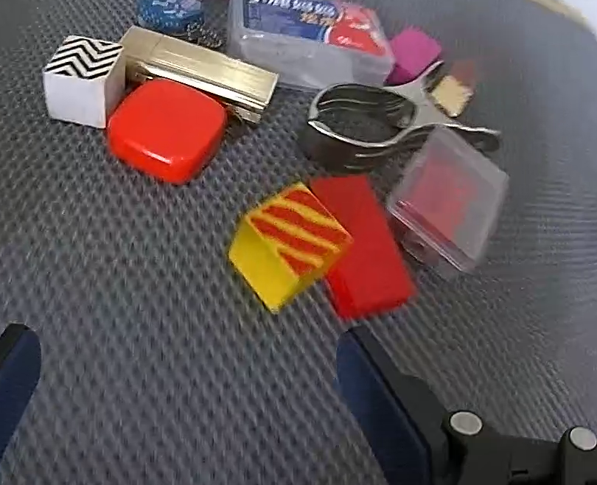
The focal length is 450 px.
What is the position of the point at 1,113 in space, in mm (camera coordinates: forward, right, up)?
(179, -143, 62)

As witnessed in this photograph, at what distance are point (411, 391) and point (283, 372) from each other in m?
0.088

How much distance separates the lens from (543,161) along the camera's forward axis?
11.77 inches

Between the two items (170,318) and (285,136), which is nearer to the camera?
(170,318)

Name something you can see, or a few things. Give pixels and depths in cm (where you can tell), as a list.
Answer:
- round-cornered red box (166, 130): 18.6 cm
- gold bar (202, 70): 20.6 cm
- pink block (413, 54): 28.1 cm
- flat red block (364, 244): 19.4 cm
- metal punch (421, 93): 24.9 cm
- clear lidded box (306, 34)

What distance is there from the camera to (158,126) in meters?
0.185

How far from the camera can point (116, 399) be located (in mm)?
146

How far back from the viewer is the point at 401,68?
0.268 meters

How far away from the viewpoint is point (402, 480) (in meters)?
0.079

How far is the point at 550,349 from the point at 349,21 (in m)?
0.217

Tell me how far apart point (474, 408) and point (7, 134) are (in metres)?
0.254

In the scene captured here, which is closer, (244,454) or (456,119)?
(244,454)

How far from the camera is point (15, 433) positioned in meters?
0.126

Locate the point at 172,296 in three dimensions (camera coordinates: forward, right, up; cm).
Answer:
(17.0, -4.8, -2.2)

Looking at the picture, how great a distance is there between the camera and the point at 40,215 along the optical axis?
16.5 centimetres

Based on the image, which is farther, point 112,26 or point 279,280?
point 112,26

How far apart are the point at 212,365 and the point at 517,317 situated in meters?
0.162

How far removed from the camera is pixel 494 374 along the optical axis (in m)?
0.203
